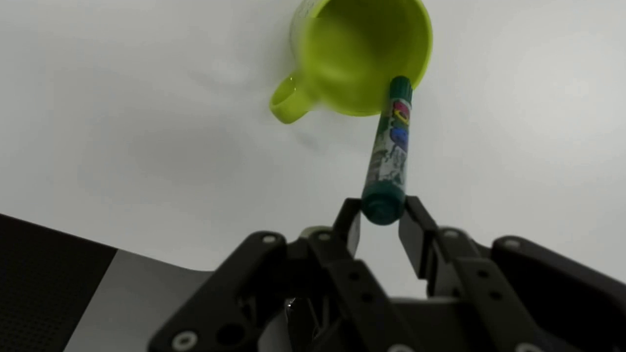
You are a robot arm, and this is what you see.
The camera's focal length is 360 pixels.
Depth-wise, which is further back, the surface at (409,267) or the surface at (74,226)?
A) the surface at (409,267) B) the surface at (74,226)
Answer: B
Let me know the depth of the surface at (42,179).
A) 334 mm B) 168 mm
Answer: A
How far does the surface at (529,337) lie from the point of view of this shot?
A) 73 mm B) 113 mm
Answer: A
